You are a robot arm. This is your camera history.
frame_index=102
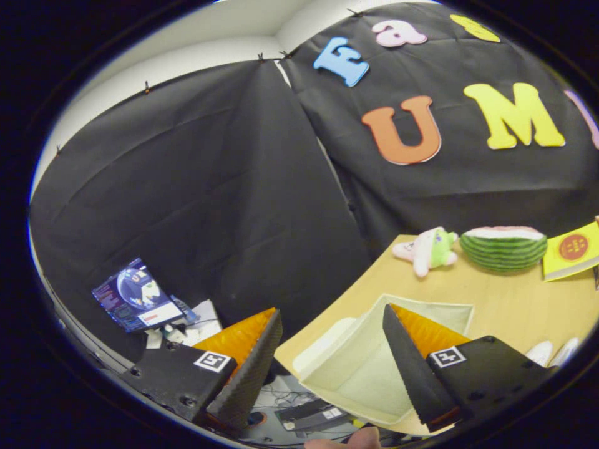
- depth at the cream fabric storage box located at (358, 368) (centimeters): 32.0
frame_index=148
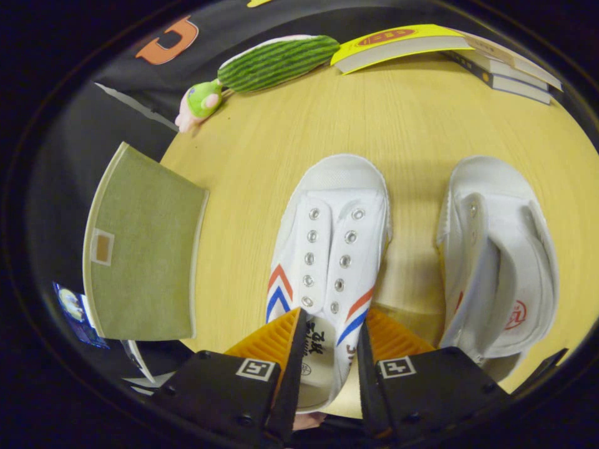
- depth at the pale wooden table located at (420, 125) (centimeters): 17.9
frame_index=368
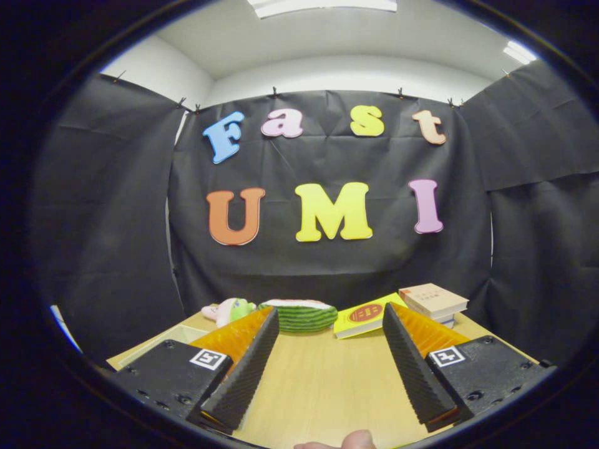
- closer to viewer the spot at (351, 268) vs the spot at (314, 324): spot at (314, 324)
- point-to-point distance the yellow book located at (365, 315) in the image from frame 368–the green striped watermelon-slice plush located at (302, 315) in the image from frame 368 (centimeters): 22.4
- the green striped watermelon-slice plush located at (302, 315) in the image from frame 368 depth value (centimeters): 61.5
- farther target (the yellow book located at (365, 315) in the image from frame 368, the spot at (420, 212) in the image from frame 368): spot at (420, 212) in the image from frame 368
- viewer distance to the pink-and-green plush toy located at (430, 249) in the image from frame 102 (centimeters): 53.9
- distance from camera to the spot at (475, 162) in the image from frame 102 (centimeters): 48.2
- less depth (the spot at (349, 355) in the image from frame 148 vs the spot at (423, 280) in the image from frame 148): spot at (349, 355) in the image from frame 148
